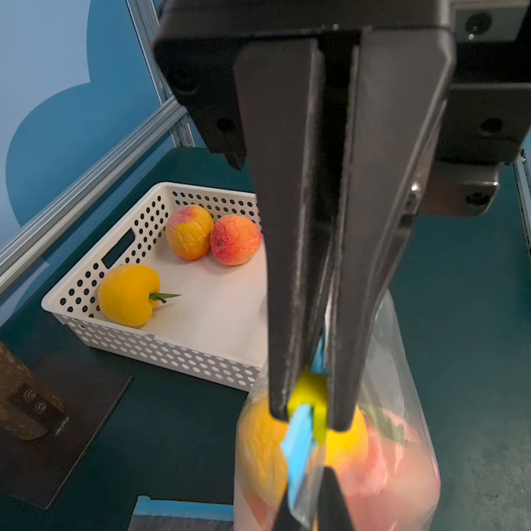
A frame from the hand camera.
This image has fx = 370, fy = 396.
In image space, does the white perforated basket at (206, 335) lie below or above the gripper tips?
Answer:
Above.
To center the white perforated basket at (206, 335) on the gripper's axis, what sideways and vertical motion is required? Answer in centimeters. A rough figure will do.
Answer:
Left by 13 cm, then down by 20 cm.
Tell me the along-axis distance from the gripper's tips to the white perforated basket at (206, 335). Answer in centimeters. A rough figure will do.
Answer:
Approx. 31 cm.
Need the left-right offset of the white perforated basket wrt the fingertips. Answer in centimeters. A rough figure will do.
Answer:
Left by 13 cm.
